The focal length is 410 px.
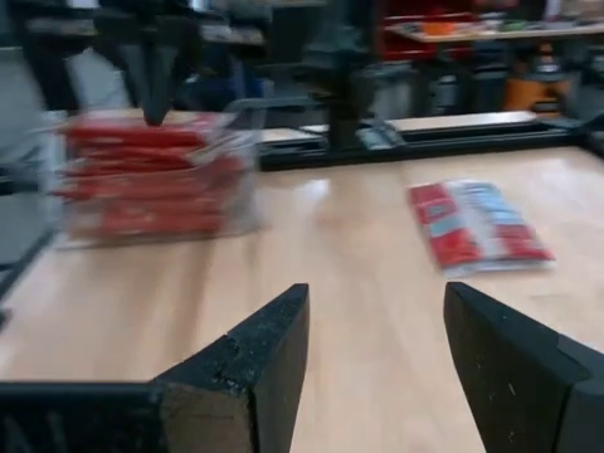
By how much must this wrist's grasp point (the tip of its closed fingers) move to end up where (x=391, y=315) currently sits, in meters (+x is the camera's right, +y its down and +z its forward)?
(0.054, 0.053, 0.218)

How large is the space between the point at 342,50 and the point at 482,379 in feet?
1.617

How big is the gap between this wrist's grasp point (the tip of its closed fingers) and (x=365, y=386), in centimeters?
18.8

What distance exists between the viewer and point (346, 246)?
1.353ft

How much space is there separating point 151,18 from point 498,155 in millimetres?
481

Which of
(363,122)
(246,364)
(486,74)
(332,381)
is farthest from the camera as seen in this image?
(486,74)

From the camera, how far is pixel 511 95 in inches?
98.88

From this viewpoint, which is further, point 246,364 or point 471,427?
point 471,427

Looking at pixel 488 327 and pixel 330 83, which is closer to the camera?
pixel 488 327

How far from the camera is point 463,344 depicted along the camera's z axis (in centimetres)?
8.9

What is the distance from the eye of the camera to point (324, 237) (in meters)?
0.429

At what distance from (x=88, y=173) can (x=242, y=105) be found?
188 millimetres

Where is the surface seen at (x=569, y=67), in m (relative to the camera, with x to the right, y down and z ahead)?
(1.813, -1.081, 2.590)

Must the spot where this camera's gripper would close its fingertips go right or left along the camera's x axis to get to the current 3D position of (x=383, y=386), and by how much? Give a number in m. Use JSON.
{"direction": "right", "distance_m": 0.035}

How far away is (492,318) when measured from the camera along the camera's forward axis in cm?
7.7

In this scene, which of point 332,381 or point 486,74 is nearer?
point 332,381

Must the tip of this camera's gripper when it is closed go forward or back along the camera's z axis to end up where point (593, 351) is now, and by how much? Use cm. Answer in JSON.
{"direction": "back", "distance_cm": 4.5}

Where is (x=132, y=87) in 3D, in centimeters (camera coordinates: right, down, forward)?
(-12.5, -10.4, 31.3)

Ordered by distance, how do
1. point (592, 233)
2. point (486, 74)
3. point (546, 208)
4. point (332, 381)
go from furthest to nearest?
1. point (486, 74)
2. point (546, 208)
3. point (592, 233)
4. point (332, 381)

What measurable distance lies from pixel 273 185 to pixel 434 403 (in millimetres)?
354

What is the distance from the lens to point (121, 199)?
1.435ft

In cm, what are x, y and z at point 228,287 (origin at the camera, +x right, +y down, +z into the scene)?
(-6.5, 5.5, 37.3)

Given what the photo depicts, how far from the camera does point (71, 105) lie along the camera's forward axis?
1.705 ft

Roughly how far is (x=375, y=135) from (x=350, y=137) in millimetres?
54

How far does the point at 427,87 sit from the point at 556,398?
276.5cm

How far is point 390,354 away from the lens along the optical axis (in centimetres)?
29.3

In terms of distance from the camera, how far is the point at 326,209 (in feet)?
1.565
